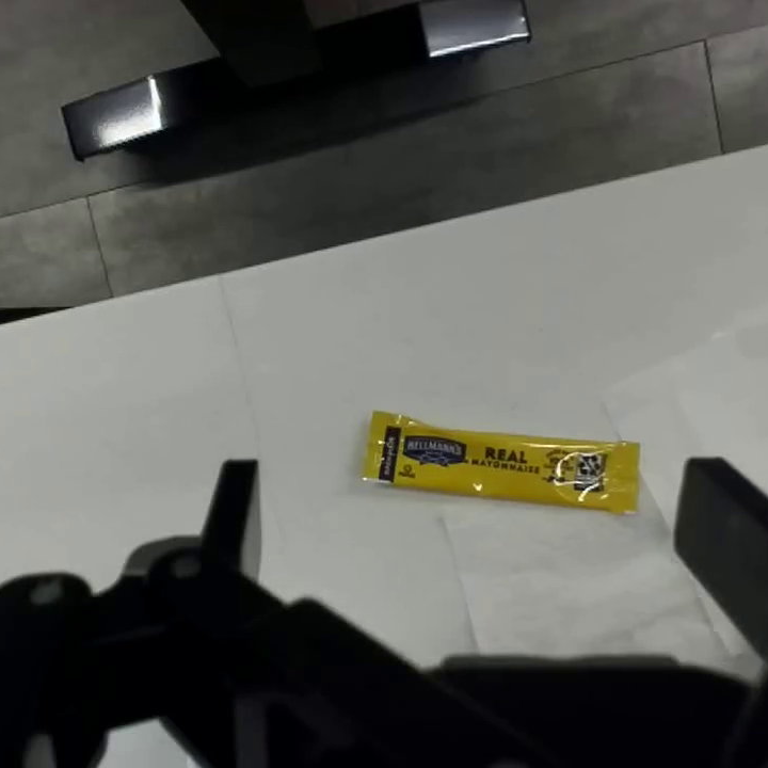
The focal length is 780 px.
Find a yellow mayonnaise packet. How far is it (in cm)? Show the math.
Position in the image: (546, 470)
Opposite edges: (367, 446), (638, 480)
Size in pixels = √((638 - 367)² + (480 - 446)²) = 273 px
Physical size ≈ 10.9 cm
Distance = focal length × physical size / size in pixels = 780 × 10.9 / 273 = 31.1 cm
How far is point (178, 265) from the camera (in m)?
1.031
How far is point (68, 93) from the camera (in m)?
1.025
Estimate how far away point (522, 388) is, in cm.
31.6
